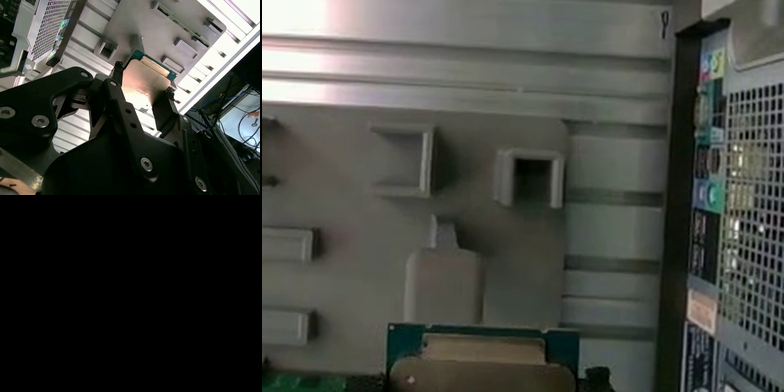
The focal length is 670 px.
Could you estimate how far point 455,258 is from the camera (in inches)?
9.86

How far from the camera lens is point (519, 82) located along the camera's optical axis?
39.4 cm

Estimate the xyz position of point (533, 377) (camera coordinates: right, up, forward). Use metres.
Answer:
(0.002, -0.041, 0.156)

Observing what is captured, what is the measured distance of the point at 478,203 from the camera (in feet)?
1.279

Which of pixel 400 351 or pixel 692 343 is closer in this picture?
pixel 400 351

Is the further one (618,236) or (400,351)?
(618,236)

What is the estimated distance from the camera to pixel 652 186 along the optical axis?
407mm

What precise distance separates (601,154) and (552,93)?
4.6cm

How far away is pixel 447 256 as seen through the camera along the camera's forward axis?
25.1cm

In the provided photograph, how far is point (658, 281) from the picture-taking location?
1.297ft

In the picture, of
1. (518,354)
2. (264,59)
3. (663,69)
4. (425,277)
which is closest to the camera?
(518,354)

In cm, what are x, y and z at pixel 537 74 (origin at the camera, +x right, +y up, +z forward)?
(0.9, 7.2, 39.5)

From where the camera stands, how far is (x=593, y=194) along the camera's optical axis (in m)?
0.404

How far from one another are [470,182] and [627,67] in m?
0.115

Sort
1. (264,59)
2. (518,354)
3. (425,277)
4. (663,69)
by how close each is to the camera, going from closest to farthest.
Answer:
1. (518,354)
2. (425,277)
3. (264,59)
4. (663,69)

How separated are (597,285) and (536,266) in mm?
39

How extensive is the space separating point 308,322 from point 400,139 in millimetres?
116

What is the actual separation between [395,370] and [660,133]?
28.8cm

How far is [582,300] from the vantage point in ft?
1.335

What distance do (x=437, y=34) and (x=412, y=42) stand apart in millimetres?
16

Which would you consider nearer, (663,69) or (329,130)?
(329,130)

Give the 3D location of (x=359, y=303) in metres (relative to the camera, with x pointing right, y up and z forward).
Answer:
(-0.095, -0.062, 0.385)

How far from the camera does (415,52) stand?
1.268 feet
